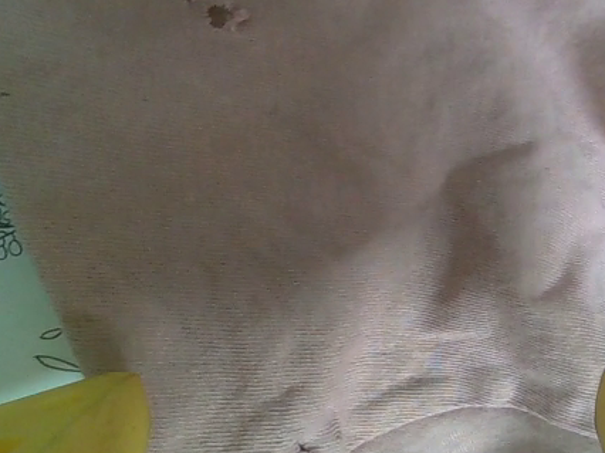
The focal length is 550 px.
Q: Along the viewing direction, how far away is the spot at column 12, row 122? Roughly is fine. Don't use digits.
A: ten centimetres
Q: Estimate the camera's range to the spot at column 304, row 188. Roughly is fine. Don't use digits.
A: twelve centimetres
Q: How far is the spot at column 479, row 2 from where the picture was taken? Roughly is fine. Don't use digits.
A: twelve centimetres
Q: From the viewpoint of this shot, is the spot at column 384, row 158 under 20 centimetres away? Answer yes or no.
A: yes
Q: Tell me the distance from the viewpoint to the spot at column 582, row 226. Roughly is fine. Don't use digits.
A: fourteen centimetres
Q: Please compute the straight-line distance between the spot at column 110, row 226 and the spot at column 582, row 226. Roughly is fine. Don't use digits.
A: eleven centimetres
